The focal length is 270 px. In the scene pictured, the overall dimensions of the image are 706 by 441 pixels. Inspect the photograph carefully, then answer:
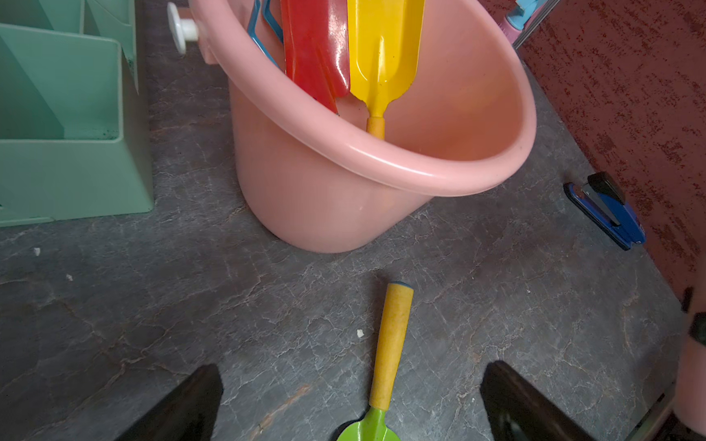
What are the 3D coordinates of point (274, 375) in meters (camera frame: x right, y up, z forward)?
(-0.064, -0.119, 0.225)

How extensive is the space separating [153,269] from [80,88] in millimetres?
140

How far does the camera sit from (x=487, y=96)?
0.681ft

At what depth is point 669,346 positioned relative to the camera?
44.9cm

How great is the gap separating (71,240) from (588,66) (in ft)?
2.974

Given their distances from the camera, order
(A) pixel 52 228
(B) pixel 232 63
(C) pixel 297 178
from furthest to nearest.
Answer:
(A) pixel 52 228
(C) pixel 297 178
(B) pixel 232 63

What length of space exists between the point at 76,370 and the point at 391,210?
234 mm

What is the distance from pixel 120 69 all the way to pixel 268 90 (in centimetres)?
15.7

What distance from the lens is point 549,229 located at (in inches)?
17.90

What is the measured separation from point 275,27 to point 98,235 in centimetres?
20.6

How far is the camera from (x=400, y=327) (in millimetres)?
250

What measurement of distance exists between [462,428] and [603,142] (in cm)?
66.3

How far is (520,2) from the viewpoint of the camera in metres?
0.305

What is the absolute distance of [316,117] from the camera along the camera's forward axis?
106 mm

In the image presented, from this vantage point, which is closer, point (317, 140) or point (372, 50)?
point (317, 140)

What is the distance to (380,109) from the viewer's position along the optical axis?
25.7cm

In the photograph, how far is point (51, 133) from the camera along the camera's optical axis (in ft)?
0.705

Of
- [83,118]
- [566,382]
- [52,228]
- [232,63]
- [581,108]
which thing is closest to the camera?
[232,63]

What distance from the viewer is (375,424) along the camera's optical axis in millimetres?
230

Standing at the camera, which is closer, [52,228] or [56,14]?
[52,228]

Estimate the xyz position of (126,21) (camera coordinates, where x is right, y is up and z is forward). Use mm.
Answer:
(-227, 187, 273)

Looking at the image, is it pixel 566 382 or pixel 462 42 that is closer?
pixel 462 42

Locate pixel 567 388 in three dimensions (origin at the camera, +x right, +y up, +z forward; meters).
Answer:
(0.261, -0.192, 0.335)
